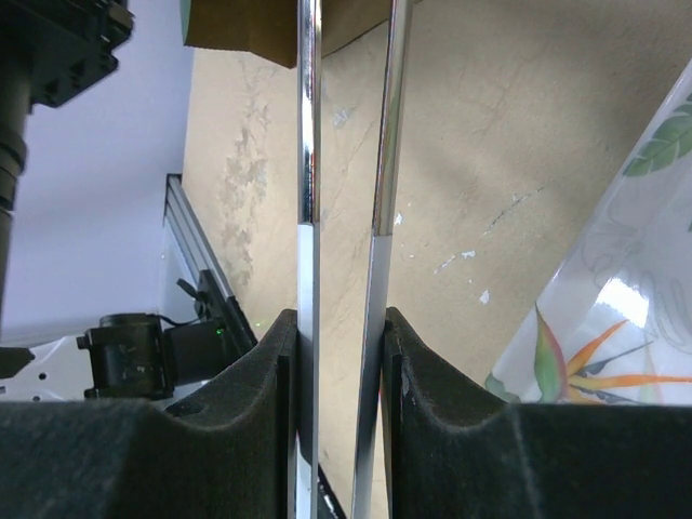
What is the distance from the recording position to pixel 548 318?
0.573ft

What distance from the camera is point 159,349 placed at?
0.453 metres

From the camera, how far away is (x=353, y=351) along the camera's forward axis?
0.319 meters

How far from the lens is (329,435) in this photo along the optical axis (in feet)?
1.175

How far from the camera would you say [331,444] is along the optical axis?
1.173 ft

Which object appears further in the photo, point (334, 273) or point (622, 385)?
point (334, 273)

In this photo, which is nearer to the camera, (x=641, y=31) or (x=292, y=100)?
(x=641, y=31)

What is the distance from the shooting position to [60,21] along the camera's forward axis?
0.488 ft

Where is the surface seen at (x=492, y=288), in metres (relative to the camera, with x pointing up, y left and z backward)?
(-0.013, -0.067, -0.214)

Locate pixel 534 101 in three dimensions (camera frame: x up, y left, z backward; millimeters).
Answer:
(63, -75, -187)

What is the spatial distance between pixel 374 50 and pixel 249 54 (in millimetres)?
190

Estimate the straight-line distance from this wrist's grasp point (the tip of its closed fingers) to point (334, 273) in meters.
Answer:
0.179

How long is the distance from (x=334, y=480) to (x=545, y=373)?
0.229 metres

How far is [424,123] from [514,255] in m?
0.084

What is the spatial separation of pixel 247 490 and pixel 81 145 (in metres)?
0.648

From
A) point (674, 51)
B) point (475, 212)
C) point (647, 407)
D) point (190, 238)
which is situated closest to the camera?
point (647, 407)

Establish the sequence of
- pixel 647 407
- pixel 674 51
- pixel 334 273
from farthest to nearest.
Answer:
pixel 334 273 → pixel 674 51 → pixel 647 407

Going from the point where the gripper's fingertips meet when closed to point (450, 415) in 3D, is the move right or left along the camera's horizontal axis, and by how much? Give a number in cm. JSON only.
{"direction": "right", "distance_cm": 1.7}

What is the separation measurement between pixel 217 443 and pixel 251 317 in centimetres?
43.4

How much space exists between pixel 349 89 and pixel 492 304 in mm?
162

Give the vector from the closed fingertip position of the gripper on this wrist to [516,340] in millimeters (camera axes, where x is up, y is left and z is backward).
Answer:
(-14, -68, -32)

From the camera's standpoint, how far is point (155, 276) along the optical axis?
79.0 centimetres

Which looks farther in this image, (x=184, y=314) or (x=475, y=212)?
(x=184, y=314)

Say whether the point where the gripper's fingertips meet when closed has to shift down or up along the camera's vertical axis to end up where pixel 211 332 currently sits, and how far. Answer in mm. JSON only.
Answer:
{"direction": "down", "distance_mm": 59}

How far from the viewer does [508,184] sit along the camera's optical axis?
201 mm

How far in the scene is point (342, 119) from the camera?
0.302 m

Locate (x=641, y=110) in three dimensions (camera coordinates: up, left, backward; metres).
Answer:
(0.049, -0.098, -0.154)
